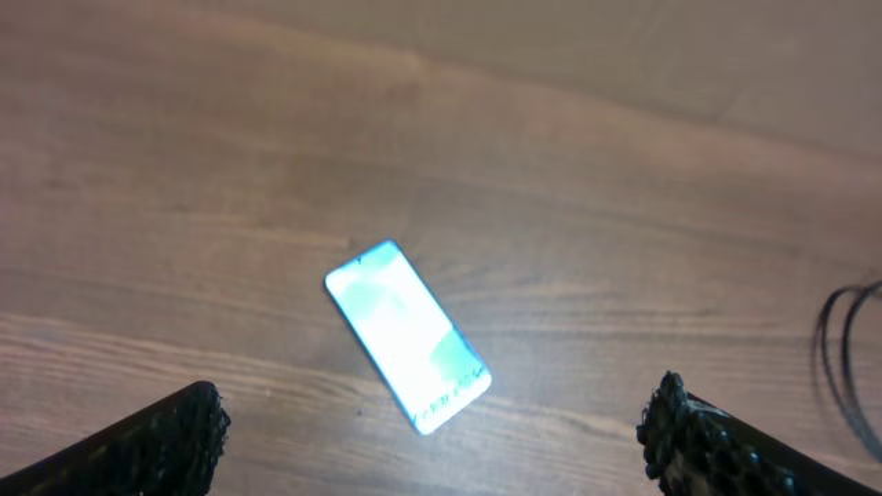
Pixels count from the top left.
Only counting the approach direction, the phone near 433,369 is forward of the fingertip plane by 9 inches.
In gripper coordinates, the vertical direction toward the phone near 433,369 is down.
